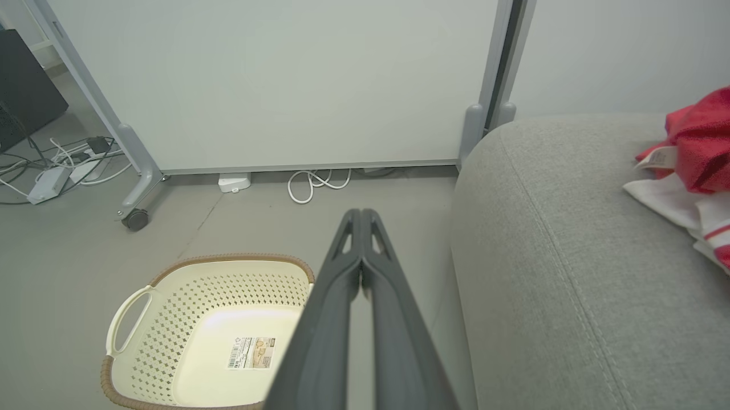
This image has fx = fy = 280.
Farther one, the basket or the small white box at (234, 183)? The small white box.
If you stretched a string from the basket at (198, 356) straight to the small white box at (234, 183), how long would it be? 20.3 inches.
How long is the label at (252, 351), measured along its longest visible side? 3.2 inches.
What is the depth value of the label at (252, 351)? 20.2 inches.
